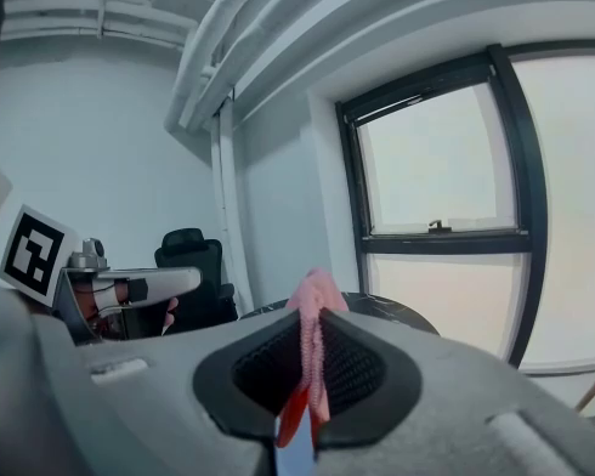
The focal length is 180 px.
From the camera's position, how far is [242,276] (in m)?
1.241

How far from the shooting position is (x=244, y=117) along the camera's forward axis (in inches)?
47.77

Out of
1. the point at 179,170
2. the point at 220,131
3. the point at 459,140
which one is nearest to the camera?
the point at 459,140

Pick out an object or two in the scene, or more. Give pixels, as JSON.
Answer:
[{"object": "cloth", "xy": [315, 305]}, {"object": "plate", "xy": [296, 464]}]

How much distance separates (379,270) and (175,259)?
1.398 m

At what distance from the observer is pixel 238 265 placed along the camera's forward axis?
1.229 metres

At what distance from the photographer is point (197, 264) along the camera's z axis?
1279 millimetres

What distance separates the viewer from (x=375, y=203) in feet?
3.317

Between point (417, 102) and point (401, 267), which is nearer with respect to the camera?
point (417, 102)

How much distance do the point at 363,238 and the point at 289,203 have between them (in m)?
0.483

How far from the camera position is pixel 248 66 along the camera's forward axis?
2.300 ft

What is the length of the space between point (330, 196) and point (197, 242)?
1.008 meters

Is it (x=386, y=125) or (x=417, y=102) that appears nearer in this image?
(x=417, y=102)

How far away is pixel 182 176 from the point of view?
1324mm

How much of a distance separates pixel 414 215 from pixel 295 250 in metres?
0.699

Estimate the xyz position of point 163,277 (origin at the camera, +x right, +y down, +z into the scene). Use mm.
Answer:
(-124, 39, 152)

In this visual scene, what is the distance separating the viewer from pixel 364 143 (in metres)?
0.949

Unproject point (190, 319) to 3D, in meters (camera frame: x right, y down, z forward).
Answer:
(-0.784, 0.610, 1.221)
